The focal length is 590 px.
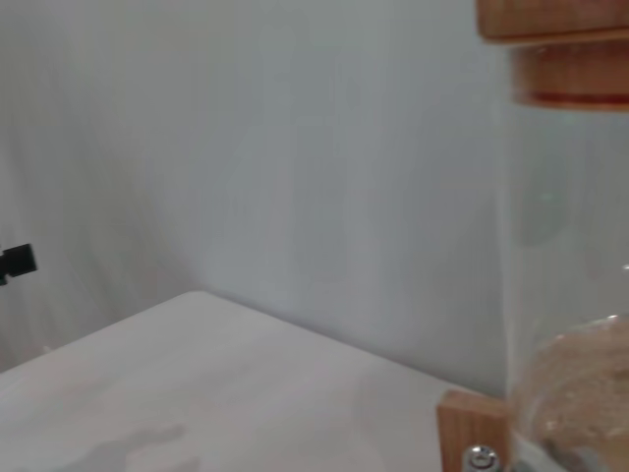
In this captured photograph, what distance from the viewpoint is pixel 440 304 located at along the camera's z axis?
536mm

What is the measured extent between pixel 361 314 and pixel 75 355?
344mm

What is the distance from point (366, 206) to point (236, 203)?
19.2 cm

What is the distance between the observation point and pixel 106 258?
3.160 ft

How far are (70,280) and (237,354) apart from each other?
0.574 meters

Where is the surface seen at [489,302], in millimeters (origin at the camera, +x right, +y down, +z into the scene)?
(141, 54, 499)

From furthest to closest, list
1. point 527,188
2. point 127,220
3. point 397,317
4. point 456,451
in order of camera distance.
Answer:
point 127,220 > point 397,317 > point 527,188 > point 456,451

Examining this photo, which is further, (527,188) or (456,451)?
(527,188)

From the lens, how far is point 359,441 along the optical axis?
493 mm

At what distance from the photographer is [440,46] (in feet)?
1.472

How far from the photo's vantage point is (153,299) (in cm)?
90.7

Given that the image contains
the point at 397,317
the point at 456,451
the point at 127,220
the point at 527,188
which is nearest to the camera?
the point at 456,451

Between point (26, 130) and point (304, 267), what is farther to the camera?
point (26, 130)

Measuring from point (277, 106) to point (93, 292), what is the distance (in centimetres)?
62.1

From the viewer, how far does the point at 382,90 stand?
1.627ft

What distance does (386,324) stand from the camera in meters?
0.594

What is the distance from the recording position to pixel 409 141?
0.496 metres

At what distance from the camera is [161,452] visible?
0.511m

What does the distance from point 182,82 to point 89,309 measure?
0.571 meters

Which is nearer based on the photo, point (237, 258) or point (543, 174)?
point (543, 174)

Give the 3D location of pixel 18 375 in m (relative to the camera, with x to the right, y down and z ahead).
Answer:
(-0.339, 0.154, 0.673)

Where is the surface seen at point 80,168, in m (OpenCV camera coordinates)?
(-0.367, -0.105, 0.913)

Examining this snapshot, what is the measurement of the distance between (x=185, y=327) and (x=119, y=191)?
0.250m
